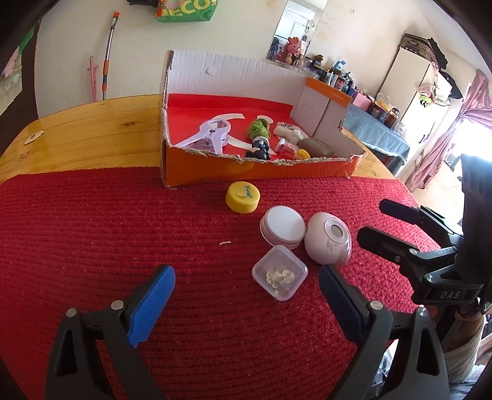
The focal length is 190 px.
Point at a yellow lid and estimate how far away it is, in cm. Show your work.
Pixel: (243, 195)
Edges: (227, 192), (258, 202)
Size in pixels = √((258 - 227)² + (202 - 192)²) = 33 px
True size ≈ 2.8 cm
Depth = focal length × true size / size in pixels = 190 × 2.8 / 33 = 16.1 cm
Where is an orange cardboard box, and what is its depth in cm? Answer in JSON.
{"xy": [320, 107], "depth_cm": 29.7}
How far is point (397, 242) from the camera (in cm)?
10.2
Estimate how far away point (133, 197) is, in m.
0.144
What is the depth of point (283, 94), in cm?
31.7
